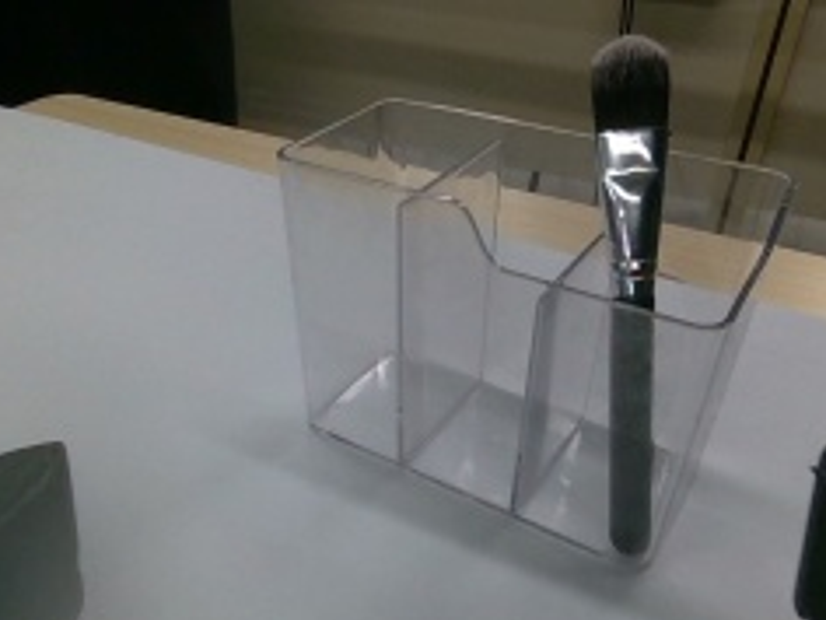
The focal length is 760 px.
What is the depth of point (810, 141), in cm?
123.9
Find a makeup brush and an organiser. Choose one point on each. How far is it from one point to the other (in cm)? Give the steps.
Makeup brush: pixel (631, 61), depth ~ 20.1 cm
Organiser: pixel (467, 327), depth ~ 20.6 cm
Offset across the image ~ 8.3 cm
Depth offset = 20.6 - 20.1 = 0.5 cm
Straight-line distance = sqrt(offset across the image**2 + depth offset**2) = sqrt(8.3**2 + 0.5**2) = 8.3 cm
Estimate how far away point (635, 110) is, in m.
0.20
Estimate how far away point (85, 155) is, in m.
0.48
